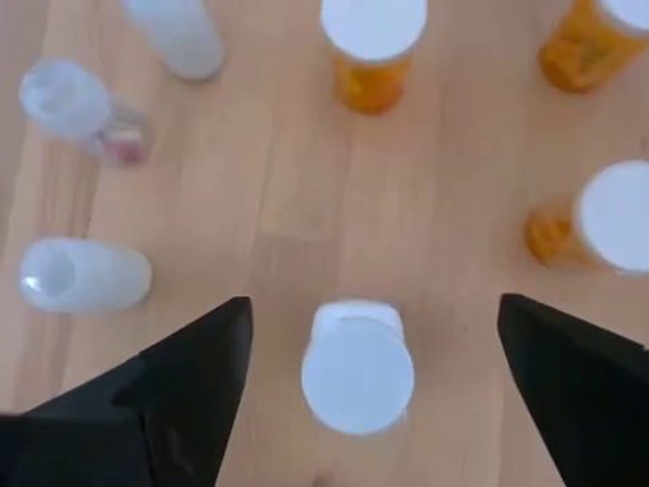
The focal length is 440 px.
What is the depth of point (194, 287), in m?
0.24
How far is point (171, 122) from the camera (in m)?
0.25
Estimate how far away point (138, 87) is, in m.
0.25
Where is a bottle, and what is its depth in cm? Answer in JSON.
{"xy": [356, 368], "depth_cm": 15.1}
